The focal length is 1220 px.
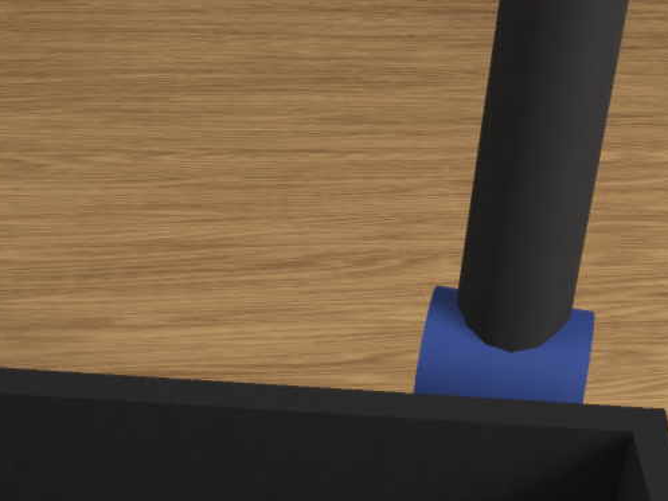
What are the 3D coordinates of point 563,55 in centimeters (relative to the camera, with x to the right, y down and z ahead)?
(7.8, -6.6, 40.7)

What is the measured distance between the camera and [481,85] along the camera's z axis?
3.749 feet

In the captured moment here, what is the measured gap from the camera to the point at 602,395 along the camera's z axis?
73.8cm

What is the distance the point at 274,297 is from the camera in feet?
2.666

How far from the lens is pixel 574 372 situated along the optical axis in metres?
0.445

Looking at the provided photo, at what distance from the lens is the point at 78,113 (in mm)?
1035

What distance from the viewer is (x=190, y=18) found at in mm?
1240

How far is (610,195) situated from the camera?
96.7cm

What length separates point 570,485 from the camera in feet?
1.223

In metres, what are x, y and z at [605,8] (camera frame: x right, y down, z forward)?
(0.091, -0.081, 0.405)

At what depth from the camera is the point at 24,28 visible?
3.892 feet
